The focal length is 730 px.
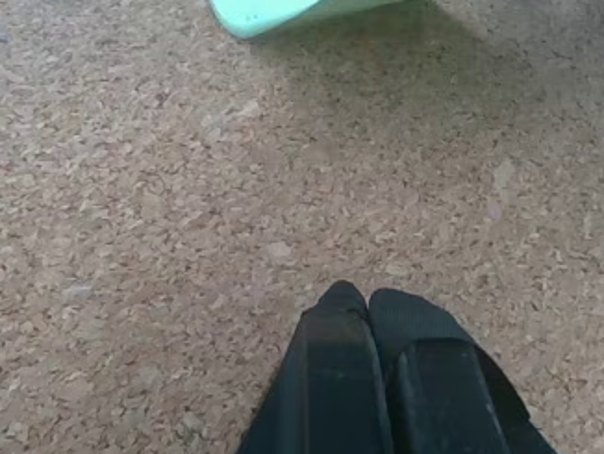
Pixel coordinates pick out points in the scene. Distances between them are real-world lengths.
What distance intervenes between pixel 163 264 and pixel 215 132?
3.2 cm

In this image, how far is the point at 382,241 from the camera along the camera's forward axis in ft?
0.390

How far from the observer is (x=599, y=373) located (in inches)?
4.14

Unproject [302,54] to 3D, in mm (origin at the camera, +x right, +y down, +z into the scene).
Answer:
(0, -36, 153)

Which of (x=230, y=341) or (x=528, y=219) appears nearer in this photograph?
(x=230, y=341)

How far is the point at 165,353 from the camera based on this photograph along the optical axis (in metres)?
0.101

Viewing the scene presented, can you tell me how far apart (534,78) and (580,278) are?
0.180ft

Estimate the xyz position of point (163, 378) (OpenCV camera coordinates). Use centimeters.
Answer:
(-1.9, 2.1, 9.8)

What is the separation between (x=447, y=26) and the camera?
0.544ft

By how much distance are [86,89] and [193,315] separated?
0.057 m

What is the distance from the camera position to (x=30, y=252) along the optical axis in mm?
111

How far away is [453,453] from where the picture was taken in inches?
2.45

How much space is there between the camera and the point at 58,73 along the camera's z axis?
0.464 ft

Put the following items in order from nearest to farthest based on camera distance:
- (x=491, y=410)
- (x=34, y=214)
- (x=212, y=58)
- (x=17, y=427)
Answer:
(x=491, y=410) → (x=17, y=427) → (x=34, y=214) → (x=212, y=58)

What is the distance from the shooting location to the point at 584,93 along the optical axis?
153 millimetres

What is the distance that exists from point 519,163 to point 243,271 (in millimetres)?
58

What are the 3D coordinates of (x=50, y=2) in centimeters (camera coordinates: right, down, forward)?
(-5.4, -4.8, 15.8)

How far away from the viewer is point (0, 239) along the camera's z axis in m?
0.112

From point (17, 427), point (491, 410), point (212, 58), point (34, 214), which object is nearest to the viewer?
point (491, 410)

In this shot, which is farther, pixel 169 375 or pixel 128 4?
pixel 128 4

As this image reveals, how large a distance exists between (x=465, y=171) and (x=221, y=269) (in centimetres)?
5.0

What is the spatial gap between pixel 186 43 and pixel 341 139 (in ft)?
0.136

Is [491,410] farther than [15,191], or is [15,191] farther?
[15,191]
